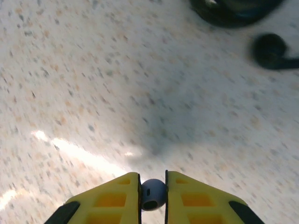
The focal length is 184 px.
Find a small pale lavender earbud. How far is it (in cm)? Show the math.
Position in the image: (153, 193)
Endpoints: (153, 179), (153, 210)
Size in the image = 210 − 179 = 31 px
Actual size ≈ 1.5 cm
Distance = focal length × actual size ÷ size in the image = 184 × 1.5 ÷ 31 = 8.9 cm
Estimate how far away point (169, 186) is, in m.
0.072
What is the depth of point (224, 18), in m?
0.082
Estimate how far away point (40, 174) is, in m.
0.121
